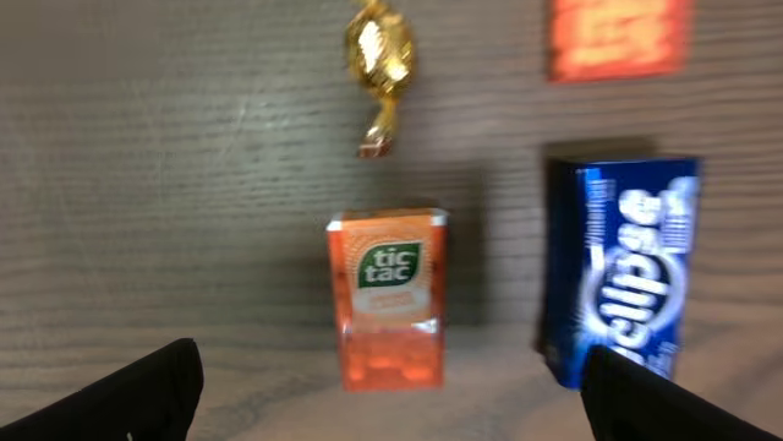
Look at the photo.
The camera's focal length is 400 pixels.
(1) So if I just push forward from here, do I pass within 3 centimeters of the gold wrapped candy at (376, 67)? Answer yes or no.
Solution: no
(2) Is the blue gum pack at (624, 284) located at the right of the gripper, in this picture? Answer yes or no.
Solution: yes
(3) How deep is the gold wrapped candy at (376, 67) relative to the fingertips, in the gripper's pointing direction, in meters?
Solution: Approximately 0.052 meters.
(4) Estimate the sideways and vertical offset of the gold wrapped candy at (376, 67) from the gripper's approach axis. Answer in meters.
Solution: The sideways and vertical offset from the gripper's axis to the gold wrapped candy at (376, 67) is 0.006 meters to the left and 0.063 meters up.
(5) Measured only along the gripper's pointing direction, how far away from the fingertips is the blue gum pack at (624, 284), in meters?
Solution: The blue gum pack at (624, 284) is 0.038 meters ahead.
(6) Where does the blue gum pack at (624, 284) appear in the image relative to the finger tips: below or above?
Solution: In the image, the blue gum pack at (624, 284) is above the finger tips.
